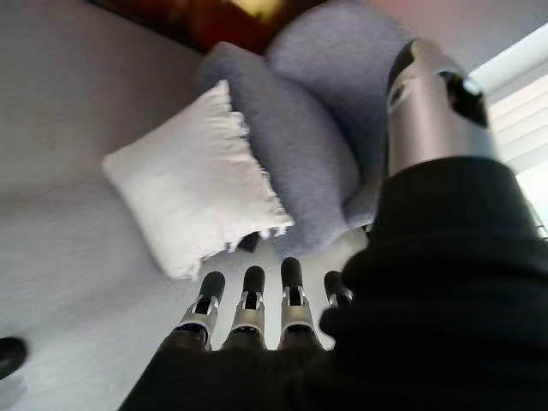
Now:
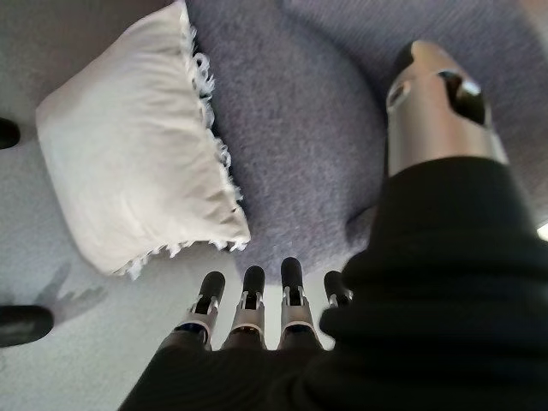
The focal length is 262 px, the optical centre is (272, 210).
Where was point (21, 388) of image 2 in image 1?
[145, 362]
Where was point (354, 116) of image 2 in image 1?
[329, 137]
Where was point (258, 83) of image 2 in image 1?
[276, 126]
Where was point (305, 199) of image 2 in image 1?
[317, 194]
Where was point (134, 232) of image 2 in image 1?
[210, 234]
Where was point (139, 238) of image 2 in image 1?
[213, 238]
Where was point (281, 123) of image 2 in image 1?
[293, 148]
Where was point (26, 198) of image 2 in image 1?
[116, 226]
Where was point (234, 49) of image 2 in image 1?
[257, 106]
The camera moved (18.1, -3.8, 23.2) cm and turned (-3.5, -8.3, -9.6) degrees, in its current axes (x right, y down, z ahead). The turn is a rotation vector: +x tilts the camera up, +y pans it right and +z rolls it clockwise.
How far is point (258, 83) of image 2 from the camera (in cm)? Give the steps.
Match in image 1: (276, 126)
Lens distortion: small
With the camera's turn undone = (276, 126) rotated by (3.5, 8.3, 9.6) degrees = (331, 112)
Shift in x = 331 - 258 = 73 px
Pixels from centre = 331 - 272 = 59 px
Depth = (focal length × move right - pixels from centre × move ahead) / shift = (262 × 18.1 - 59 × 23.2) / 73 = (4742.2 - 1368.8) / 73 = 3373.4 / 73 = 46.2 cm
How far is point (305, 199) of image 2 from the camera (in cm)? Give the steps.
Match in image 1: (317, 194)
Lens distortion: small
With the camera's turn undone = (317, 194) rotated by (3.5, 8.3, 9.6) degrees = (361, 188)
Shift in x = 361 - 305 = 56 px
Pixels from centre = 361 - 272 = 89 px
Depth = (focal length × move right - pixels from centre × move ahead) / shift = (262 × 18.1 - 89 × 23.2) / 56 = (4742.2 - 2064.8) / 56 = 2677.4 / 56 = 47.8 cm
